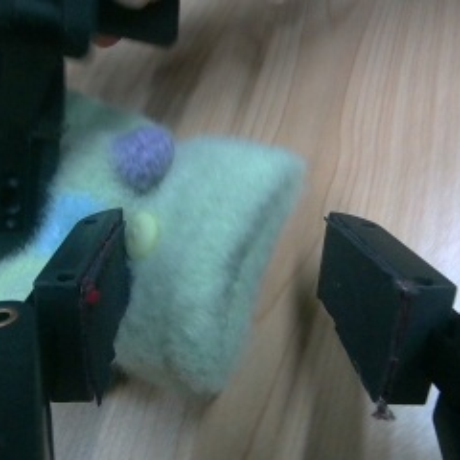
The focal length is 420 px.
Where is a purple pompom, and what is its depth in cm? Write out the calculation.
Pixel: (144, 146)
Opposite edges: (121, 177), (166, 132)
Span in pixels = sqrt((166 - 121)^2 + (177 - 132)^2) = 64 px
Physical span: about 1.7 cm
Distance from the camera = focal length * physical span / span in pixels = 420 * 1.7 / 64 = 11.2 cm
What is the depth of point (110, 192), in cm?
11.0
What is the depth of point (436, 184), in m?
0.119
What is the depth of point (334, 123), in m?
0.139
